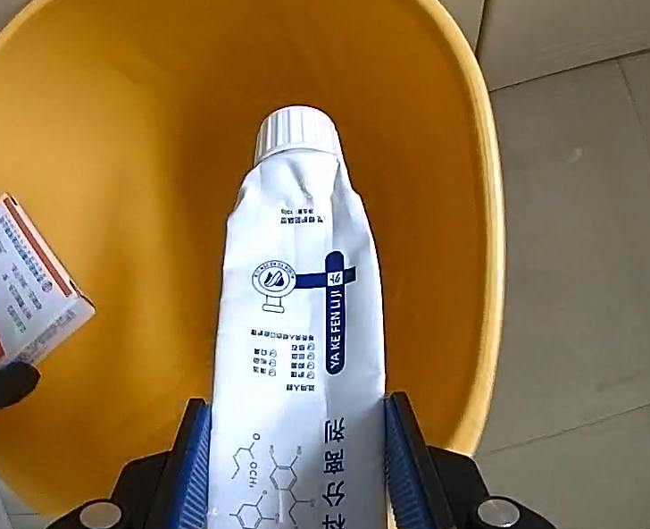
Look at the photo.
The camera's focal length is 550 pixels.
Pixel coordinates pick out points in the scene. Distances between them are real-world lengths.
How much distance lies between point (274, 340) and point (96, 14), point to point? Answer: Somewhere around 163 mm.
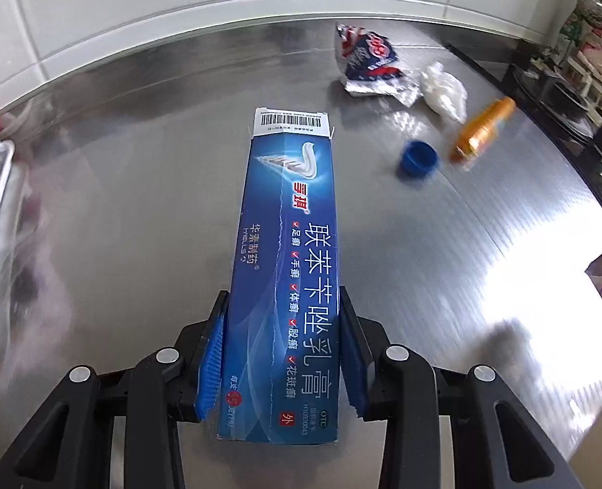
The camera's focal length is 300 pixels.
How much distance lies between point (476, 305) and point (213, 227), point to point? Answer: Somewhere around 189 mm.
